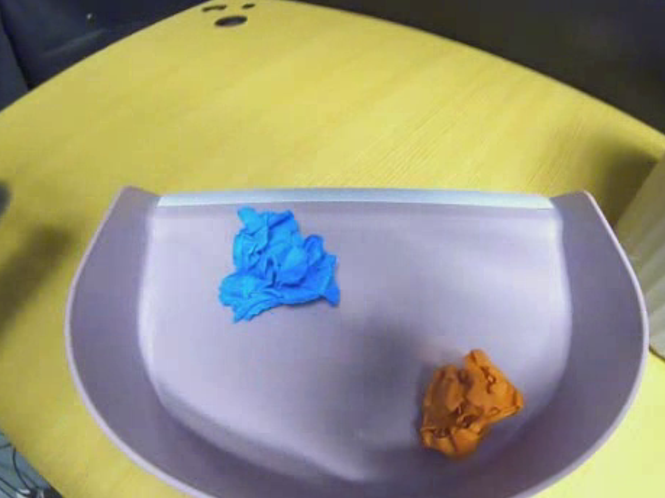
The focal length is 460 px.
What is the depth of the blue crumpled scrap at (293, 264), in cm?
19.3
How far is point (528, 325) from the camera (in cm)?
17.7
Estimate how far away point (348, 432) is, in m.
0.162
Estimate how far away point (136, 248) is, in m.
0.178
